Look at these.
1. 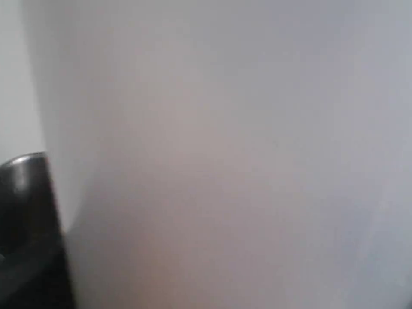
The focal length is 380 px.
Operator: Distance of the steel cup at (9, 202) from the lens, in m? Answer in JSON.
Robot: {"value_m": 0.284}
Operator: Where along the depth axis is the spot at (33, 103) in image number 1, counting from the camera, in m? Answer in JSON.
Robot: {"value_m": 0.482}
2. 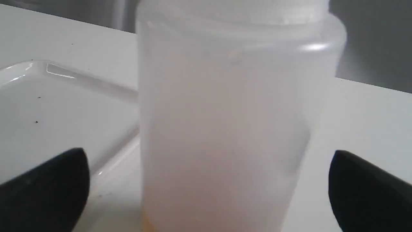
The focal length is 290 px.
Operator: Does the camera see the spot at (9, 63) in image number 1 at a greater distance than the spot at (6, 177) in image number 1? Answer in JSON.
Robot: {"value": true}
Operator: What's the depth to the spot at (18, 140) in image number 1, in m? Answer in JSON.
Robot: {"value_m": 0.443}
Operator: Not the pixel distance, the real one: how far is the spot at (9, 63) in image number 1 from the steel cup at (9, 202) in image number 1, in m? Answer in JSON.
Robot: {"value_m": 0.292}
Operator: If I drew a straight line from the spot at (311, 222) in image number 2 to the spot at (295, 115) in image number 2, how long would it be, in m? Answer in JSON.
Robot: {"value_m": 0.153}
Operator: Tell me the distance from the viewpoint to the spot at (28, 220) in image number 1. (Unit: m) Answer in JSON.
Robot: {"value_m": 0.287}
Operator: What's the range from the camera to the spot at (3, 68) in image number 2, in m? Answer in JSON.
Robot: {"value_m": 0.312}
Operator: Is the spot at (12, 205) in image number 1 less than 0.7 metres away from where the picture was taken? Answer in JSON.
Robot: {"value": true}
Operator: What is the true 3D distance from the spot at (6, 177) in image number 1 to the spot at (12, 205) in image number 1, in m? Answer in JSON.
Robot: {"value_m": 0.021}
